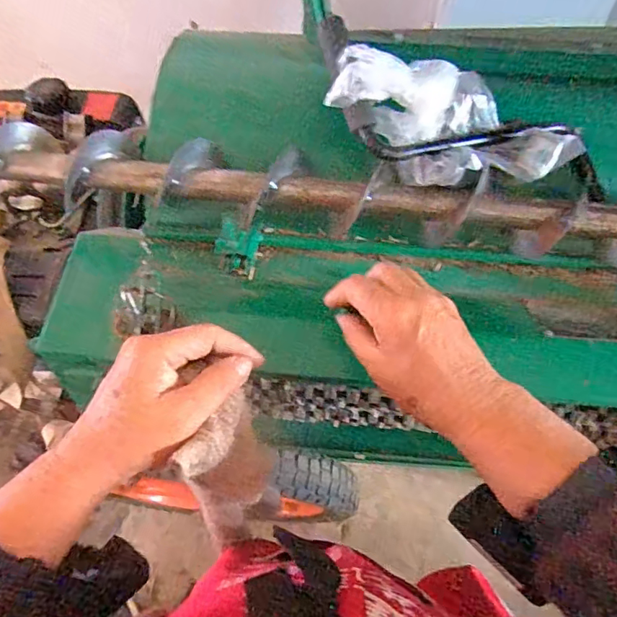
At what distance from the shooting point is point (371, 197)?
42.1 cm

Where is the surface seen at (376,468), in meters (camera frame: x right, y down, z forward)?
(0.174, 0.409, 1.291)

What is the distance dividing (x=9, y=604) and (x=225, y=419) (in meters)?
0.15

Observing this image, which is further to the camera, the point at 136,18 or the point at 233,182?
the point at 136,18

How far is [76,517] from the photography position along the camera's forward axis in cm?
29.8

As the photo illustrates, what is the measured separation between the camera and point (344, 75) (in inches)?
14.28

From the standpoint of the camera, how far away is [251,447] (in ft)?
2.52

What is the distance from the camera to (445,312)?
32.8 centimetres

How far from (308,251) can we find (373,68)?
0.18 m

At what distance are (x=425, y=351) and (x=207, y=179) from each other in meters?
0.24

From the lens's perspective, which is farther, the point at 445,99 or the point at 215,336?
the point at 445,99

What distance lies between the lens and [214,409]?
1.031ft

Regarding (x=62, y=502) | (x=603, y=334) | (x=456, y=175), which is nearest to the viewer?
(x=62, y=502)

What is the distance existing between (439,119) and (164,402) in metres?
0.30

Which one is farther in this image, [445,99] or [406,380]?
[445,99]

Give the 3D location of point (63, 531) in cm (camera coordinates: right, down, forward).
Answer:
(-14.4, 13.1, 29.7)

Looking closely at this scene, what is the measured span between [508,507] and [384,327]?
12.8cm

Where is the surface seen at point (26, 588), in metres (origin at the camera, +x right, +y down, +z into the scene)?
(-0.159, 0.158, 0.286)

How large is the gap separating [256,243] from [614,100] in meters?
0.36

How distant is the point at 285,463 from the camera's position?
807 millimetres

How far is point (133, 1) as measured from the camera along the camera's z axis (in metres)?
1.26

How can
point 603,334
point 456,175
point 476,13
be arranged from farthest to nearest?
point 476,13 > point 603,334 > point 456,175

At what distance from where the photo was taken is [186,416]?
0.995 ft
